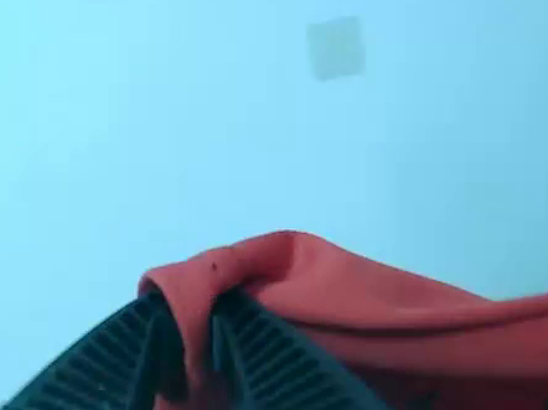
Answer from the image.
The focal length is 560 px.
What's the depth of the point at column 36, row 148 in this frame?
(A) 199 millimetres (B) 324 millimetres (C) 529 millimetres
(C) 529 millimetres
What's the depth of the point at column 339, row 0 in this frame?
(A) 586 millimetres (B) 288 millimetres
(A) 586 millimetres
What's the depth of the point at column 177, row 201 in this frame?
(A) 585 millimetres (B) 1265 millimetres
(A) 585 millimetres
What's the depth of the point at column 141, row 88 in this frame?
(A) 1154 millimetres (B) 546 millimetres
(B) 546 millimetres
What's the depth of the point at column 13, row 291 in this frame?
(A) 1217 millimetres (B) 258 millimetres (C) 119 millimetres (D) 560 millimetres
(D) 560 millimetres
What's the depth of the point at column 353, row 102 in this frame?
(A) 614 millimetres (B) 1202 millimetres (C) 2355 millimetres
(A) 614 millimetres
